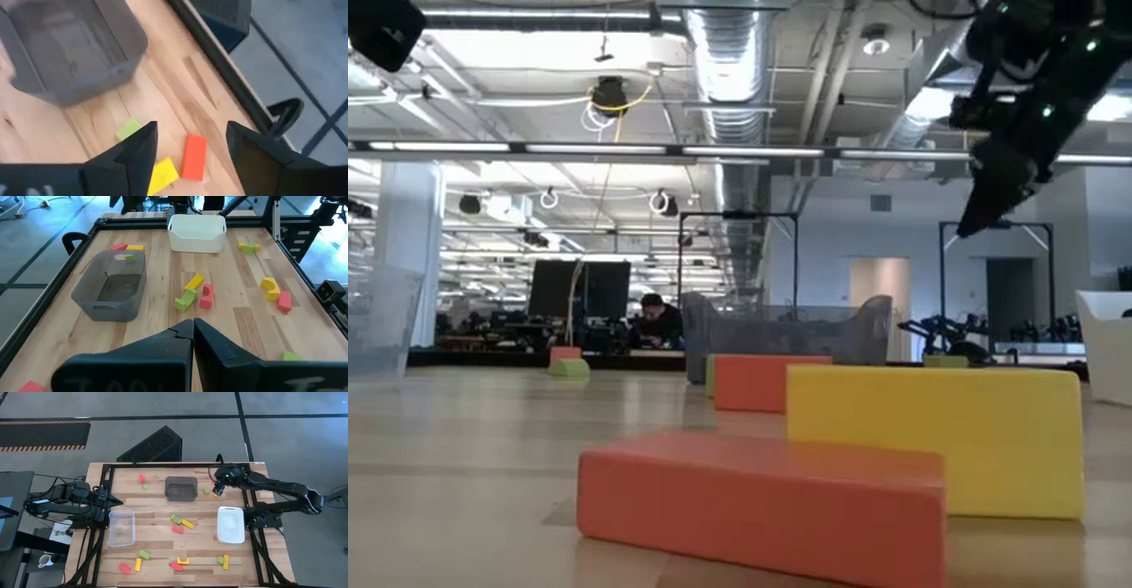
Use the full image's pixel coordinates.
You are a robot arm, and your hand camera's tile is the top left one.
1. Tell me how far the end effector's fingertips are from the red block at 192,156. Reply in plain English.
From the end effector fingertips to the red block at 192,156 it is 5.9 inches.
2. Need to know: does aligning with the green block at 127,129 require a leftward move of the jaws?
yes
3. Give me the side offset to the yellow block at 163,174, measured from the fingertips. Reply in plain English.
The lateral move that lines the hand up with the yellow block at 163,174 is 1.1 inches to the left.
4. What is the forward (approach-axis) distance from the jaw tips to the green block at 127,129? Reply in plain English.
For the fingertips to be even with the green block at 127,129, the arm must advance 4.5 inches.
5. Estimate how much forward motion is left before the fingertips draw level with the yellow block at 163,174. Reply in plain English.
In the gripper's forward direction, the gap from the tips to the yellow block at 163,174 measures 3.3 inches.
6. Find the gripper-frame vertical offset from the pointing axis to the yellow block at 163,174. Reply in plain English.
Aligning the fingers with the yellow block at 163,174, as seen in the wrist camera, takes a vertical move of 4.6 inches down.
